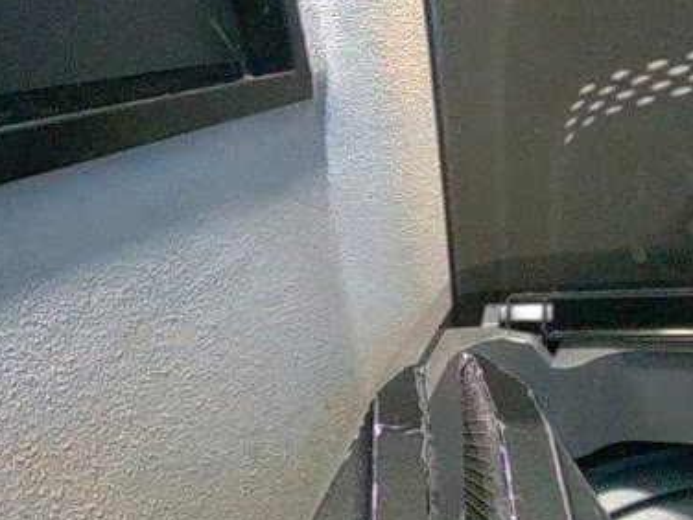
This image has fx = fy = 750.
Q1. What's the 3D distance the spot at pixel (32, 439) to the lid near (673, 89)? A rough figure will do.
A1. ~42 cm

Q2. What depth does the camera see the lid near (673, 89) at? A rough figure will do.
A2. ~45 cm

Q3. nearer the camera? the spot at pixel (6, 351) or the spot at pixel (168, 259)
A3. the spot at pixel (6, 351)

